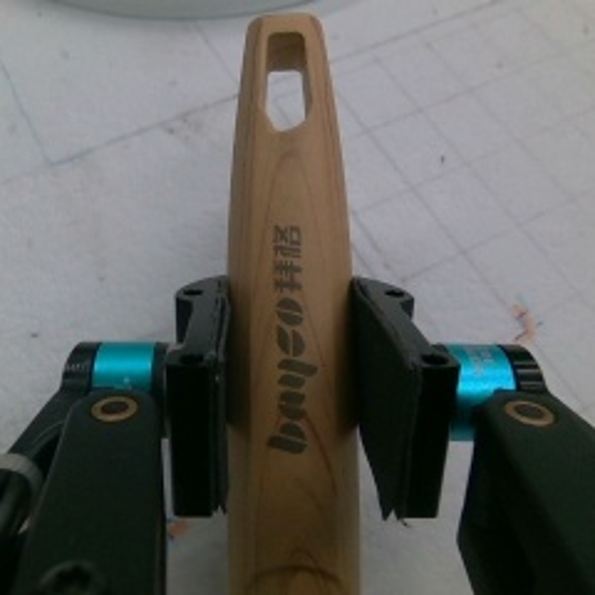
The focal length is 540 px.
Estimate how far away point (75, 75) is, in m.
0.17
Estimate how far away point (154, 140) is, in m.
0.16
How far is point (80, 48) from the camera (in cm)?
18.0
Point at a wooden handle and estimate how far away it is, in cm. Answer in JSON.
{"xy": [291, 410], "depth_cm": 8.7}
